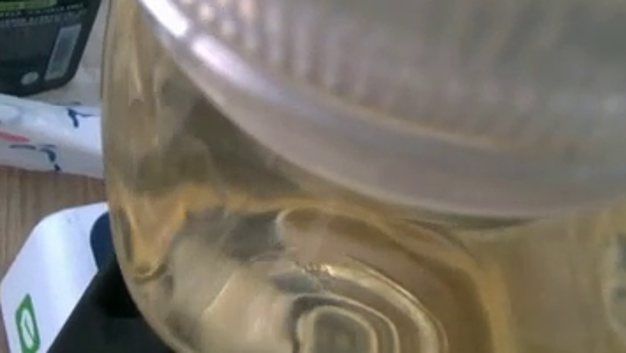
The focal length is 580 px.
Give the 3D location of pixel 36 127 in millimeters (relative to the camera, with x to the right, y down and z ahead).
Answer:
(-91, -16, 190)

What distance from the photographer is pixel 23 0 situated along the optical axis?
0.210 metres

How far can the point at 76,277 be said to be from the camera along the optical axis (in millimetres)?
171

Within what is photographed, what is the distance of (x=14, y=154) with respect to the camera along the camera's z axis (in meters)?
0.208

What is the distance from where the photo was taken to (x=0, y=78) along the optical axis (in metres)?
0.235

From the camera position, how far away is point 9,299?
0.636ft

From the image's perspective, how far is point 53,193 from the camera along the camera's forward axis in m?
0.235

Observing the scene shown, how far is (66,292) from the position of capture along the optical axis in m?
0.170

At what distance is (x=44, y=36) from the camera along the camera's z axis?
0.232 metres

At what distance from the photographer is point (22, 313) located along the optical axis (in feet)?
0.612
